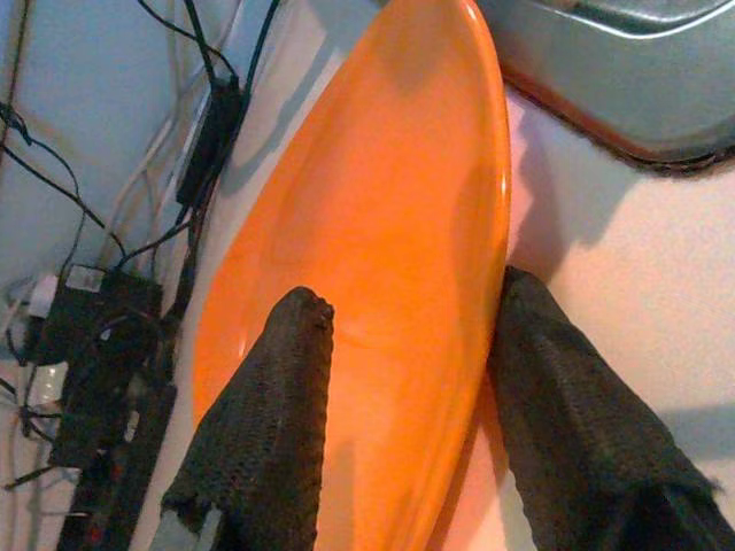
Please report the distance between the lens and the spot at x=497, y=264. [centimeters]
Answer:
about 9.3 cm
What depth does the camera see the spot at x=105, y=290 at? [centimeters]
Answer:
about 53.7 cm
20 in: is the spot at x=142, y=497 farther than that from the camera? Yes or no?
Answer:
no
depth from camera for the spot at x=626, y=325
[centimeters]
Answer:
about 8.6 cm
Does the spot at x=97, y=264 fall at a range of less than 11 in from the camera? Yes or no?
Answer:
no
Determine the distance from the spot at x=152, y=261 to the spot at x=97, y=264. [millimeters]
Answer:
about 69 mm
